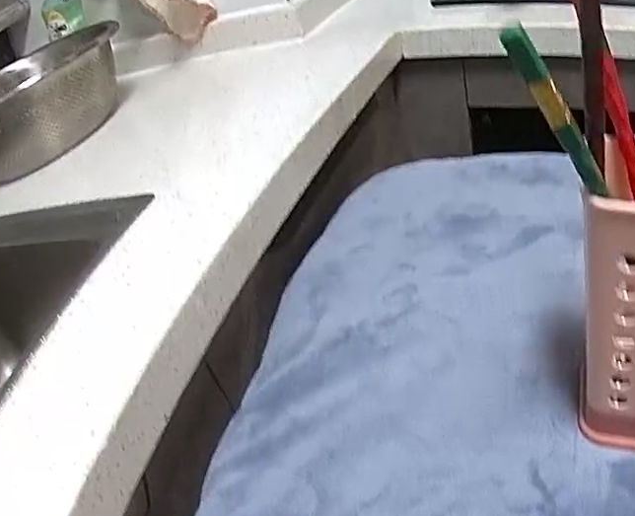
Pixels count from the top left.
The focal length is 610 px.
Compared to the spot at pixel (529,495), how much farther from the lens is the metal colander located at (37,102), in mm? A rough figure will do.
Looks like 386 mm.
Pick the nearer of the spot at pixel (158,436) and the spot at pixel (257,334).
The spot at pixel (158,436) is closer to the camera.
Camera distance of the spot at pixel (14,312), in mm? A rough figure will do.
It's about 647 mm away.
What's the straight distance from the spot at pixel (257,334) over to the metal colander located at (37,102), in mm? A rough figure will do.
Around 420 mm.
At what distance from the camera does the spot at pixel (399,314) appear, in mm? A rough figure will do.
I'd estimate 388 mm.
